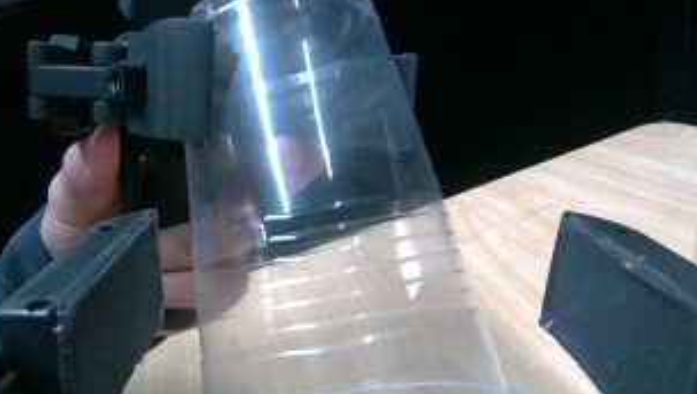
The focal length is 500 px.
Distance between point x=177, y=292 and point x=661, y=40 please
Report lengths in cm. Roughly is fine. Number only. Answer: 136
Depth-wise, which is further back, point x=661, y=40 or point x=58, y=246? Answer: point x=661, y=40
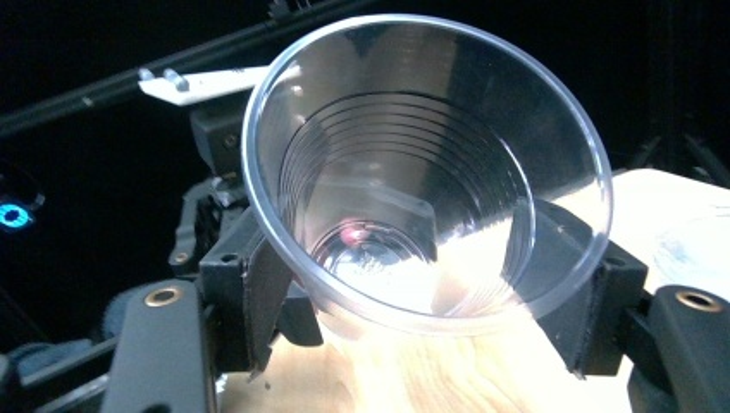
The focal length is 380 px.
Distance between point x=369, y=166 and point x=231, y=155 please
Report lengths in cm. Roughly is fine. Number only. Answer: 10
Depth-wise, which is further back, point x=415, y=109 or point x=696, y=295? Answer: point x=415, y=109
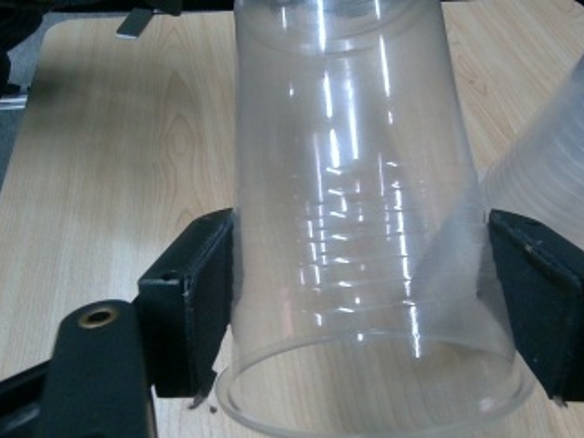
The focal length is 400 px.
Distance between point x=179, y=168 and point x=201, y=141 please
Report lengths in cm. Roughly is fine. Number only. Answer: 3
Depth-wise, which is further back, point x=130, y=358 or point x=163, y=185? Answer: point x=163, y=185
